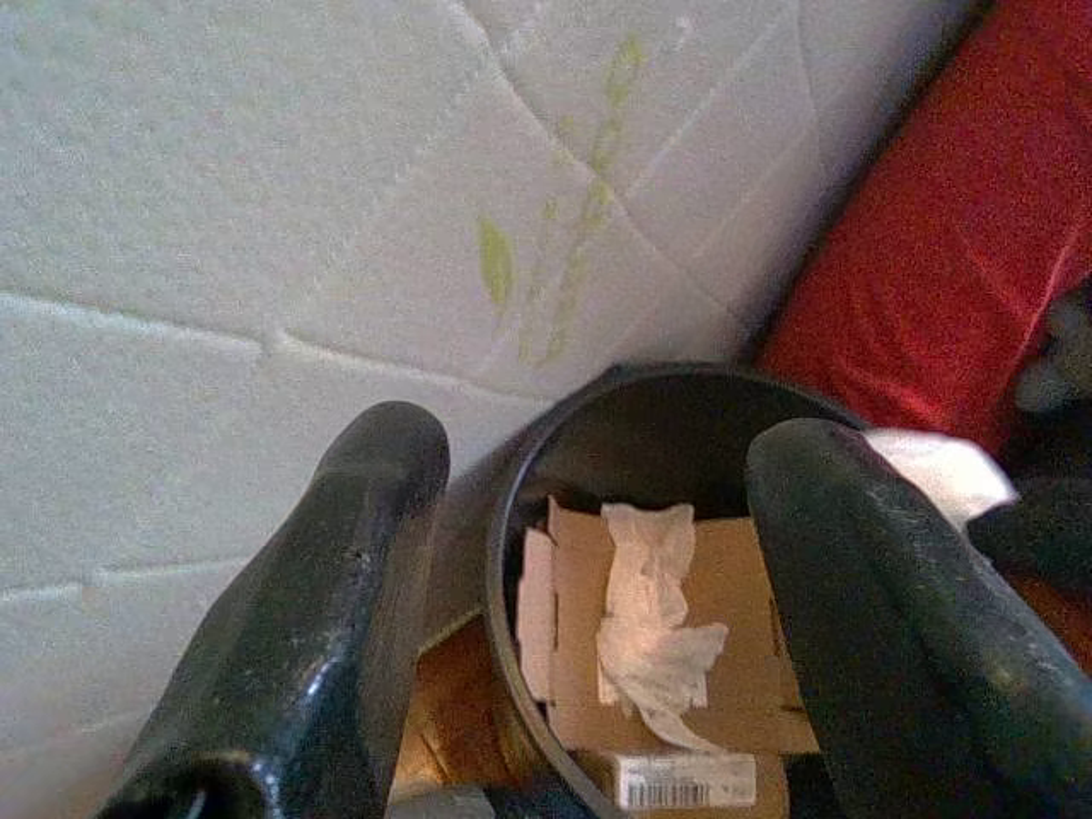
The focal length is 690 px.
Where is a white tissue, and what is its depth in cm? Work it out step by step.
Position in the image: (654, 661)
Endpoints: (659, 736), (665, 511)
Apparent size = sqrt((665 - 659)^2 + (736 - 511)^2) = 225 px
Real size: about 15.2 cm
Depth = focal length * real size / apparent size = 690 * 15.2 / 225 = 46.6 cm
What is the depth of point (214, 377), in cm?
20.5
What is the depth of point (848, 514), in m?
0.07
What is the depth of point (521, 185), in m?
0.23
